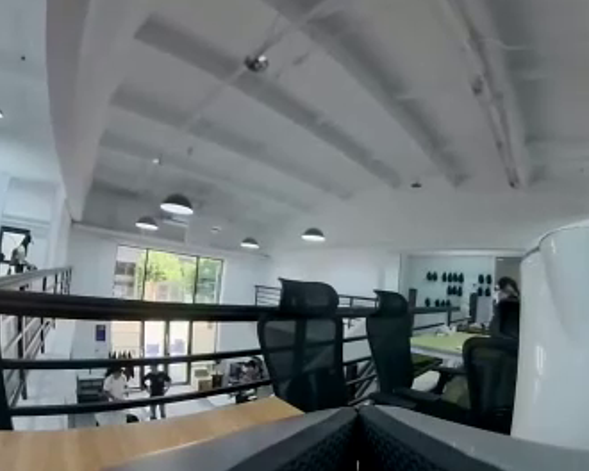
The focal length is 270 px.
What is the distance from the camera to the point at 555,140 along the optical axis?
262.3 centimetres

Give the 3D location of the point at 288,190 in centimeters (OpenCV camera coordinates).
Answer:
(-15.4, -104.4, 629.0)

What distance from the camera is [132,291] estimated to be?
19.611ft

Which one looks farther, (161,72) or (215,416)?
(161,72)

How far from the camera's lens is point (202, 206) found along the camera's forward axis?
6.558 m

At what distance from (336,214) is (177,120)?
147.64 inches

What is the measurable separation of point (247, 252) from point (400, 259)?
146.78 inches

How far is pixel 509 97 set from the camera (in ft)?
7.467

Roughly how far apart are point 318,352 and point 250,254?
5740mm

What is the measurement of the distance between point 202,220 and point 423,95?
536.5cm

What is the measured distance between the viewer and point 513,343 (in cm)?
65.8

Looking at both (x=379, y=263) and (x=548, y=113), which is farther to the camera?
(x=379, y=263)

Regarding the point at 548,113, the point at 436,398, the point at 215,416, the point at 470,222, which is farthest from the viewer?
the point at 470,222

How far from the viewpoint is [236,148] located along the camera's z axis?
15.698ft

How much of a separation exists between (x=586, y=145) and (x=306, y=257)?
576.8cm

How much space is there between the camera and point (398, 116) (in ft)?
10.811

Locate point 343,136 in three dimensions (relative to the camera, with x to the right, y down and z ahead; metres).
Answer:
(0.778, -1.689, 4.437)

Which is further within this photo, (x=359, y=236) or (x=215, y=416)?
(x=359, y=236)

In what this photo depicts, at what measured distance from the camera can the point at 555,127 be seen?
7.988 feet

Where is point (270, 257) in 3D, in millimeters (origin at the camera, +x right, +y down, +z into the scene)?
(-597, 542, 6725)

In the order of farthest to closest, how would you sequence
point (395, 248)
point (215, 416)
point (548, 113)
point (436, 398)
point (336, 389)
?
point (395, 248) → point (548, 113) → point (336, 389) → point (436, 398) → point (215, 416)

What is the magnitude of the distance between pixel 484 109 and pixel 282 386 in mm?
3417

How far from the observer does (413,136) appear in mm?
3571
